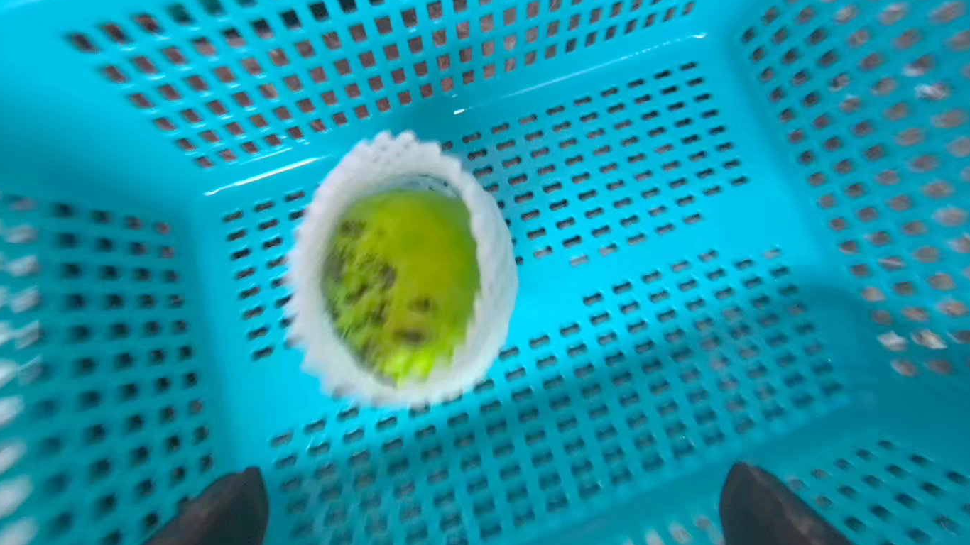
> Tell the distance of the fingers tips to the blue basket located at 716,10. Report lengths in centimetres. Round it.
24
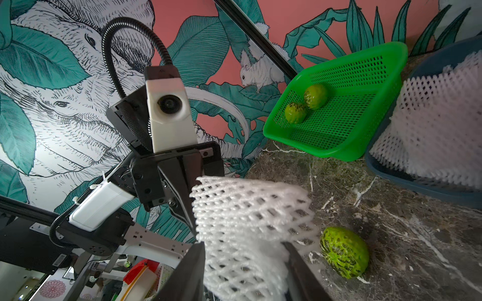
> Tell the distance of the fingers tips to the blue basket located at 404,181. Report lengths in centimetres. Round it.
29
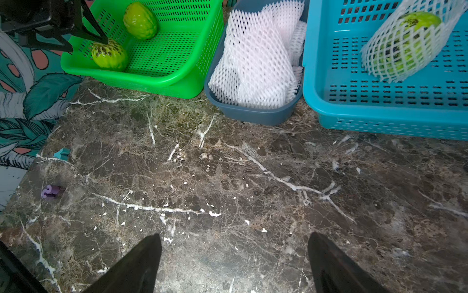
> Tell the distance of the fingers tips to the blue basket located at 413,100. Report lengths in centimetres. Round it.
34
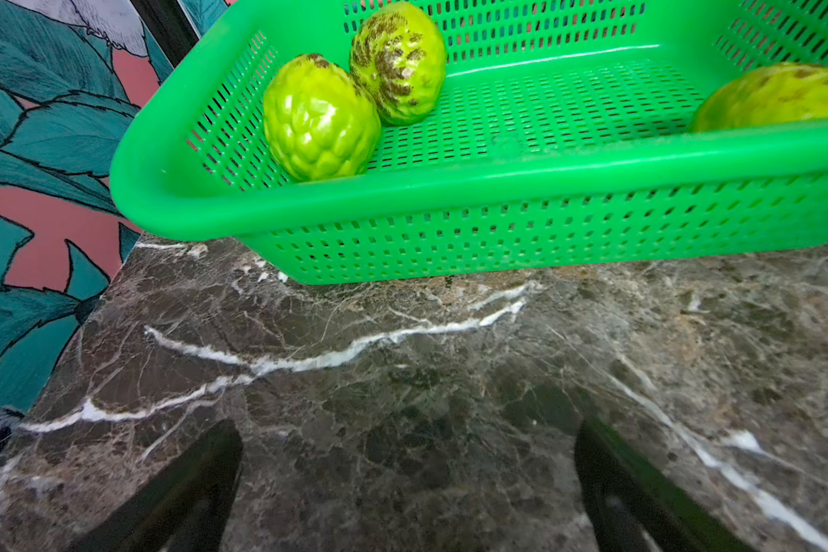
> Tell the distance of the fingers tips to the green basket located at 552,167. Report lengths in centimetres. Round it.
9
